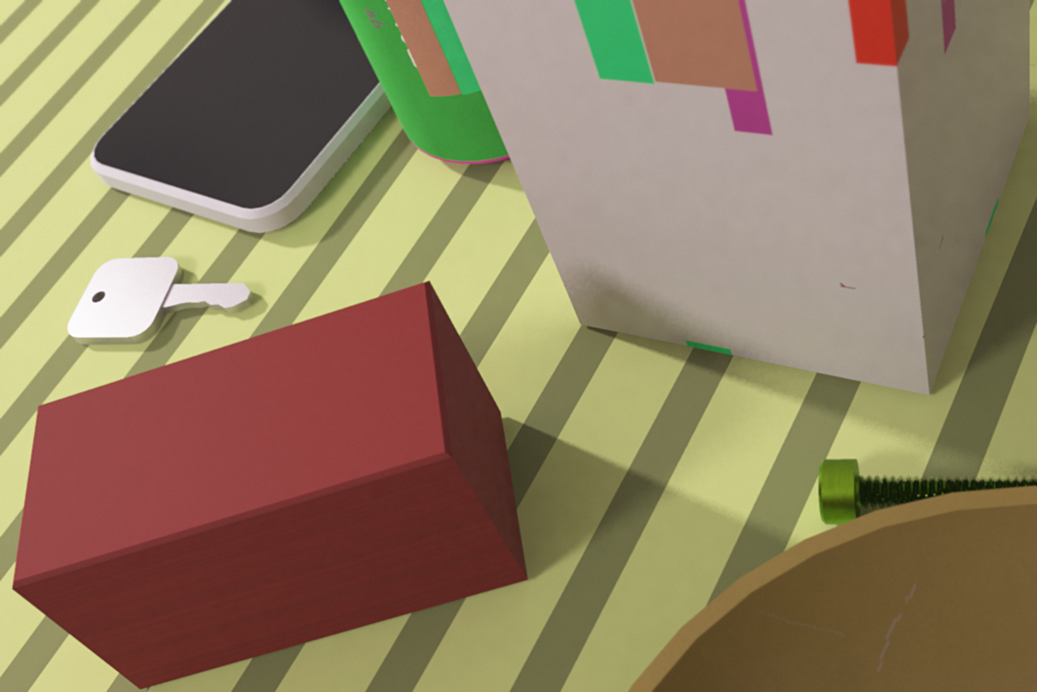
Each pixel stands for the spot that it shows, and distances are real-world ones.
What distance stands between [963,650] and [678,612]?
5.0 cm

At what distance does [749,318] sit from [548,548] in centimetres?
5.7

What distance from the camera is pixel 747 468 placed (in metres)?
0.238

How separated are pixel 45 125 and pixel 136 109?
4.2 centimetres

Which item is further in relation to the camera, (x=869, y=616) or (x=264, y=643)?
(x=264, y=643)

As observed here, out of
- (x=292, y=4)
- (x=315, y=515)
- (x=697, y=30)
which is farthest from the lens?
(x=292, y=4)

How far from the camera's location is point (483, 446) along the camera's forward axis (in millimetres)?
233

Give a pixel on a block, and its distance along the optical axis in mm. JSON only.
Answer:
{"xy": [270, 493], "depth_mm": 211}

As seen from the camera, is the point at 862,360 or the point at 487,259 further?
the point at 487,259

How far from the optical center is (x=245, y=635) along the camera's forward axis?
0.238 m

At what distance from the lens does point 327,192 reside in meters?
0.324

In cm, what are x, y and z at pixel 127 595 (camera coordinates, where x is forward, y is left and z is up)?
(22.2, 6.8, -4.3)

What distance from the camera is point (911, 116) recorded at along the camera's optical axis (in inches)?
7.40

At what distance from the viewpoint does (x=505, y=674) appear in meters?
0.227

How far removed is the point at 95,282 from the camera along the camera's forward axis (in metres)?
0.324

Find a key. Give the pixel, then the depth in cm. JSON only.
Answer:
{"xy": [144, 300], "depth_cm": 31.4}

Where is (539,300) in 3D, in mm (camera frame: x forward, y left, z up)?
(280, -5, 10)

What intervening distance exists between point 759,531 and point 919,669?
42 millimetres

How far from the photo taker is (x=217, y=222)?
0.330 m
